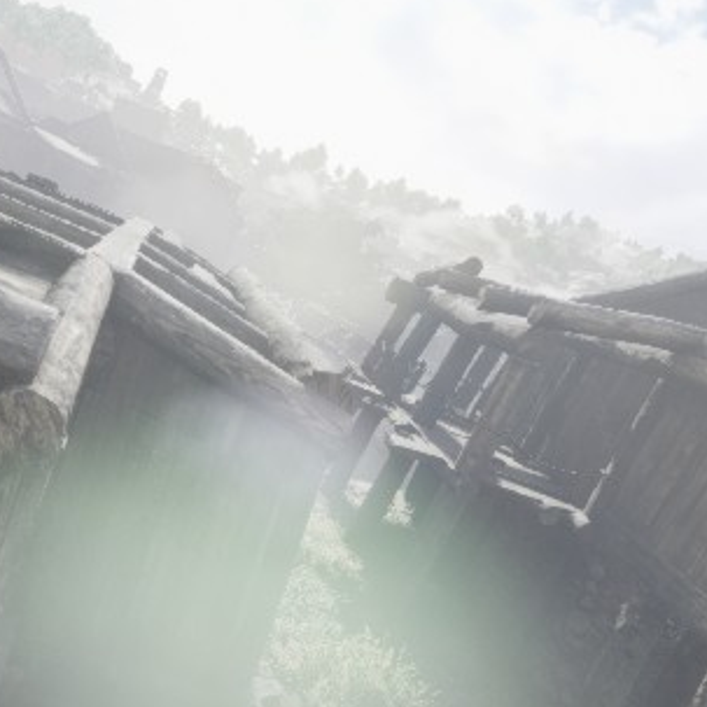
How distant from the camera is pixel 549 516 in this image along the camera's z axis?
428 inches

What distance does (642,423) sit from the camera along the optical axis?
10922 mm

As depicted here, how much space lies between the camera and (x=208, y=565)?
6.27 m

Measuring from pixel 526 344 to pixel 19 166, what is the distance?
40.5 meters

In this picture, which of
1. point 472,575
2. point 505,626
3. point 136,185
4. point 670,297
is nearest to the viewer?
point 505,626

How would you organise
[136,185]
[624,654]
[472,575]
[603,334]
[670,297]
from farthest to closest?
[136,185], [670,297], [472,575], [603,334], [624,654]

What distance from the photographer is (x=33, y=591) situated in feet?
19.5

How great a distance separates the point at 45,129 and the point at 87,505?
45.6m

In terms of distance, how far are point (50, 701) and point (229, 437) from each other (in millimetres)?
2703

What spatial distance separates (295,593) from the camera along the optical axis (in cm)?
1032

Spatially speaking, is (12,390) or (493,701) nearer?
(12,390)

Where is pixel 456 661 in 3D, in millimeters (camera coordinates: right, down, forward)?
(1419, 4355, 10640)

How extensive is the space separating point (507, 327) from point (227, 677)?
253 inches

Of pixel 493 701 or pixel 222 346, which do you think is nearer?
pixel 222 346

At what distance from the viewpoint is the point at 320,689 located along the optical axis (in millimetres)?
8379

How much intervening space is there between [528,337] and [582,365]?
3.04 meters

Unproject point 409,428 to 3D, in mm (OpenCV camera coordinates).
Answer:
(902, 1258, 12579)

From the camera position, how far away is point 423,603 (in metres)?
12.2

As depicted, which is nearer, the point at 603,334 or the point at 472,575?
the point at 603,334

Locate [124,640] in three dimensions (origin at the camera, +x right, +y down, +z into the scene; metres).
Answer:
(-1.97, 2.46, 6.24)

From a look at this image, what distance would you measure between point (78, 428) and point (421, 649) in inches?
260

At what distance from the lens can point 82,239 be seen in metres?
7.78

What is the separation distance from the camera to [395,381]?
49.0 ft
